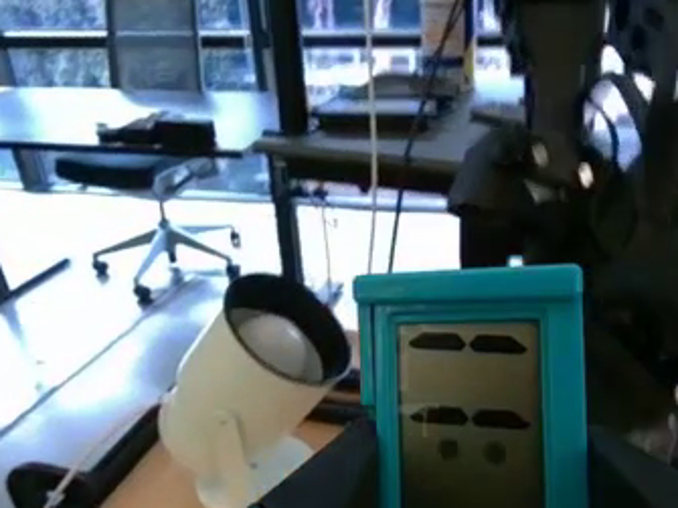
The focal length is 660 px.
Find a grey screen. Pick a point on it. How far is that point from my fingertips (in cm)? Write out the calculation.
Where the fingertips would meet: at (475, 452), depth ≈ 11.0 cm
Grey screen: at (474, 454), depth ≈ 10.0 cm
Forward = object depth − fingertip depth = 10.0 − 11.0 = -1.0 cm
Right of the fingertips ≈ -0.1 cm
Down from the fingertips ≈ -0.1 cm
Total distance = √(forward² + right² + down²) = √((-1.0)² + (-0.1)² + (-0.1)²) = 1.0 cm
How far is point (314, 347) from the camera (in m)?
0.516
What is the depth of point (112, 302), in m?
2.693
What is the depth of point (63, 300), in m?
2.713
